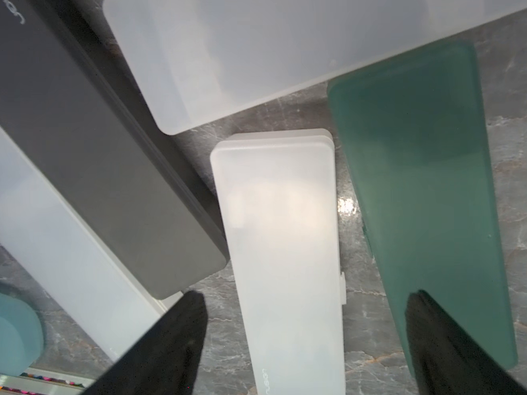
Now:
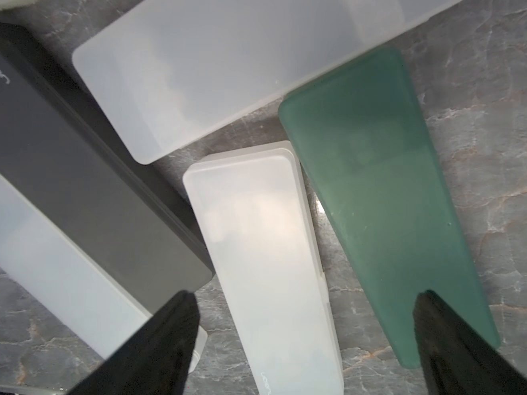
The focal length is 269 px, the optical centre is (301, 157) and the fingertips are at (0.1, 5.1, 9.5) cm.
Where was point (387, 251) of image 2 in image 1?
[419, 257]
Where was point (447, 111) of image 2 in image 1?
[499, 118]
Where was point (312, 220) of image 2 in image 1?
[337, 216]
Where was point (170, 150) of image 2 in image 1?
[200, 123]
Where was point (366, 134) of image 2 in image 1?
[418, 132]
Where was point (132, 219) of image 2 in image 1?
[145, 193]
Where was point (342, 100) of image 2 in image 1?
[400, 92]
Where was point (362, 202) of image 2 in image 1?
[402, 203]
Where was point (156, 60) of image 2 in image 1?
[195, 21]
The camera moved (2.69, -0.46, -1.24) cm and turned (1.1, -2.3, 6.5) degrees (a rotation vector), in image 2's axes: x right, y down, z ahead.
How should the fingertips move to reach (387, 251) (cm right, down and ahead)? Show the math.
Same point in image 1: (419, 257)
Lens distortion: small
Without the rotation = (419, 257) rotated by (-1.1, 2.3, -6.5) degrees = (444, 250)
Shift in x = 444 - 387 = 57 px
Pixels from centre = 444 - 301 = 143 px
Depth = (focal length × move right - pixels from centre × move ahead) / shift = (269 × 2.69 - 143 × (-1.24)) / 57 = (723.61 - (-177.32)) / 57 = 900.93 / 57 = 15.8 cm
Right of the camera ≈ 5.1 cm
Down from the camera ≈ 5.2 cm
From the fingertips = (right, down, depth) - fingertips = (5.1, 5.2, 15.8) - (0.1, 5.1, 9.5) = (5.0, 0.1, 6.3) cm
Between the fingers? no
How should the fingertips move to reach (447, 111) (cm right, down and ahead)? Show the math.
Same point in image 1: (499, 118)
Lens distortion: small
Without the rotation = (499, 118) rotated by (-1.1, 2.3, -6.5) degrees = (510, 99)
Shift in x = 510 - 447 = 63 px
Pixels from centre = 510 - 301 = 209 px
Depth = (focal length × move right - pixels from centre × move ahead) / shift = (269 × 2.69 - 209 × (-1.24)) / 63 = (723.61 - (-259.16)) / 63 = 982.77 / 63 = 15.6 cm
Right of the camera ≈ 8.5 cm
Down from the camera ≈ -2.5 cm
From the fingertips = (right, down, depth) - fingertips = (8.5, -2.5, 15.6) - (0.1, 5.1, 9.5) = (8.4, -7.6, 6.1) cm
Between the fingers? no
